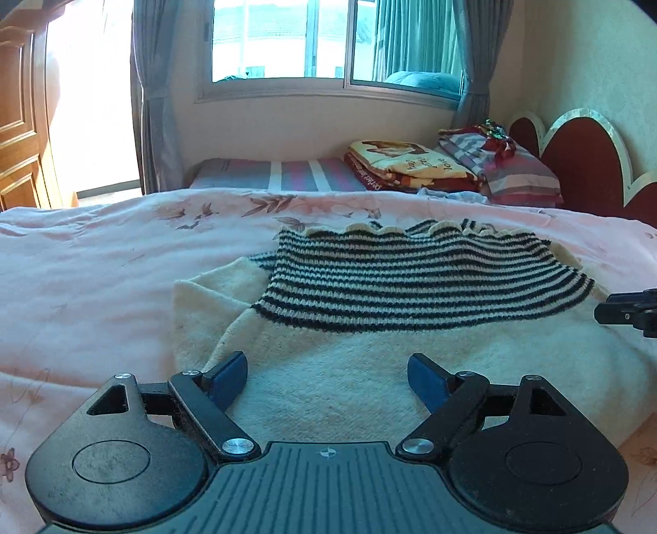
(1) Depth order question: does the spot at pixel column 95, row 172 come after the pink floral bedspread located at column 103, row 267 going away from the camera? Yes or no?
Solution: Yes
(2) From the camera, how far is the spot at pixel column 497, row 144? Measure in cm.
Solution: 115.4 centimeters
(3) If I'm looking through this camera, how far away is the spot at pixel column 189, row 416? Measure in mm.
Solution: 73 millimeters
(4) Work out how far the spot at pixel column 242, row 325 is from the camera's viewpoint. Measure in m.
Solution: 0.168 meters
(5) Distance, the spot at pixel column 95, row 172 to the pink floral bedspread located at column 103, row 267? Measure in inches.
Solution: 95.8 inches
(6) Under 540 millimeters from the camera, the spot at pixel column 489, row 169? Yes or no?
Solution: No
